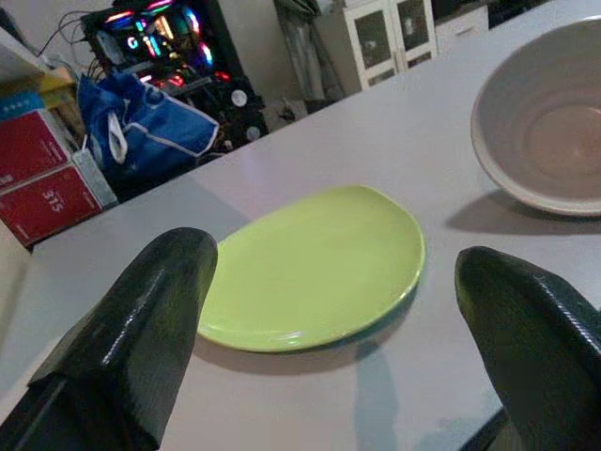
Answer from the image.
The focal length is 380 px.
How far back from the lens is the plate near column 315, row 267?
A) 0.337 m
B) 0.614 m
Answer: A
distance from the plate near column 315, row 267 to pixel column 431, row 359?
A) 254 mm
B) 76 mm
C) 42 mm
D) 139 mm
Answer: D
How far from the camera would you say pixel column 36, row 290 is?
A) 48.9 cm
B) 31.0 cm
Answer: A
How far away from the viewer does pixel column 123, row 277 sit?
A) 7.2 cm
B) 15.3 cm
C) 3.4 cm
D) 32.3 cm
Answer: A
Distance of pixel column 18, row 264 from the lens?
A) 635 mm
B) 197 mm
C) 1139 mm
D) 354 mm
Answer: A
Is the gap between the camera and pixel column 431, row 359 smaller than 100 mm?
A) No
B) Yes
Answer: A
